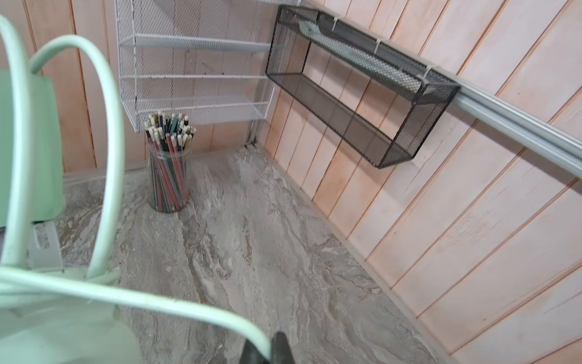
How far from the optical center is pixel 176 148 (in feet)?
1.65

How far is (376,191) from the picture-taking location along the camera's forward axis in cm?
64.9

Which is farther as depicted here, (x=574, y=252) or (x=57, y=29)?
(x=57, y=29)

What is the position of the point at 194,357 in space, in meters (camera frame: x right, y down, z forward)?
(-0.148, 0.248, 0.413)

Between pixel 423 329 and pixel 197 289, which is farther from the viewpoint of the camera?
pixel 423 329

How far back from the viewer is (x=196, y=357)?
1.354ft

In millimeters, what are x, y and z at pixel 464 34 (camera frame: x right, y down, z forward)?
(273, -220, 485)

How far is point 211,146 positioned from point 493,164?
0.68m

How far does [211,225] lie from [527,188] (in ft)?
1.81

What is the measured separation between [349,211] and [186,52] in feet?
1.69

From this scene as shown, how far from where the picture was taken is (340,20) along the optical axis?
0.58m

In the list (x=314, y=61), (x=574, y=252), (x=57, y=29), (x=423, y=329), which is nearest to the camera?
(x=574, y=252)

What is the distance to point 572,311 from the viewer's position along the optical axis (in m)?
0.45

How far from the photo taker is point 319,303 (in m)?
0.55

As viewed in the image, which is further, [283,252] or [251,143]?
[251,143]

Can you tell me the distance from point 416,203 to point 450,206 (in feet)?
0.20

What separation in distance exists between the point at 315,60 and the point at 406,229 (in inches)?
16.60

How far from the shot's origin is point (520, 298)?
1.616 ft

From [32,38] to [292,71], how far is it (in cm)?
50.2

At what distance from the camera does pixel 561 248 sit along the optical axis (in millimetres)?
448

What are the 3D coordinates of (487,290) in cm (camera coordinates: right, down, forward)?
(33.6, 17.6, 52.4)

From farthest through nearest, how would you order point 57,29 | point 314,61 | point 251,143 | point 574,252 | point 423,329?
point 251,143 → point 314,61 → point 423,329 → point 57,29 → point 574,252

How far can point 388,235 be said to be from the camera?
64.7cm
